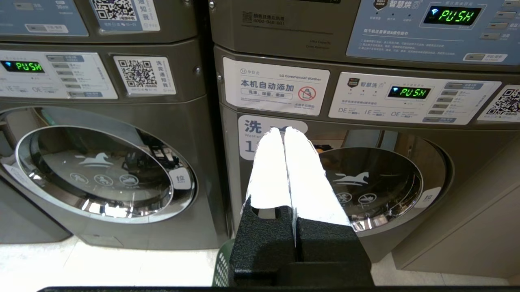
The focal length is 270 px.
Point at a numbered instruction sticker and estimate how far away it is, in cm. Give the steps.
Location: (271, 87)
Opposite edges: (225, 81), (323, 93)
Size in the image = sqrt((323 - 225)**2 + (93 - 81)**2) = 99 px
Actual size ~ 18.8 cm
Depth = focal length * actual size / size in the image = 270 * 18.8 / 99 = 51.3 cm
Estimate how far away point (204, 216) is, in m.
0.974
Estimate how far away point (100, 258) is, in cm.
117.6
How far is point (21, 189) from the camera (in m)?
0.847
